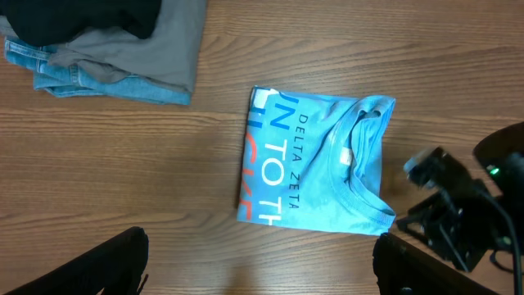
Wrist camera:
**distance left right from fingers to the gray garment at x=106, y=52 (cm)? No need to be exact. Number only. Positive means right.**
-20

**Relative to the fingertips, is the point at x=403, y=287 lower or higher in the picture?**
lower

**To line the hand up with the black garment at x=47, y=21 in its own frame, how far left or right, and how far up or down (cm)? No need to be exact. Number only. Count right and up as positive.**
[-25, 7]

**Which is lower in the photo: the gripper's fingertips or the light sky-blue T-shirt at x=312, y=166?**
the gripper's fingertips

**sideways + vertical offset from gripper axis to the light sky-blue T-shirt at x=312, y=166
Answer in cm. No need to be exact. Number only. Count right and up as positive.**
[7, -13]

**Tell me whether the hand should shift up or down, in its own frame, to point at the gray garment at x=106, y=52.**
up

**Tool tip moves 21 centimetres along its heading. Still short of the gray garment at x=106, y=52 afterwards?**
yes

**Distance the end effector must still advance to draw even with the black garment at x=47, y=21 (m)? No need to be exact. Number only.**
0.26

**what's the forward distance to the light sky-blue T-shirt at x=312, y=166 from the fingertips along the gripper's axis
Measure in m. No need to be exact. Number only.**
0.27

